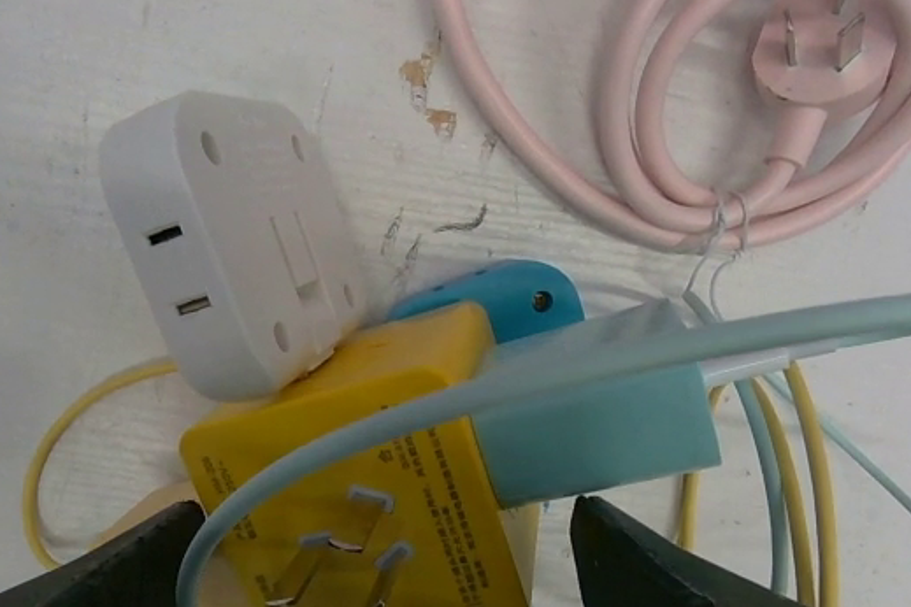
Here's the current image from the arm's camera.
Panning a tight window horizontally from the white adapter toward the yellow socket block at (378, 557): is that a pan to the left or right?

right

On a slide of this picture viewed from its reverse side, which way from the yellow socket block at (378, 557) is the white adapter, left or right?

right

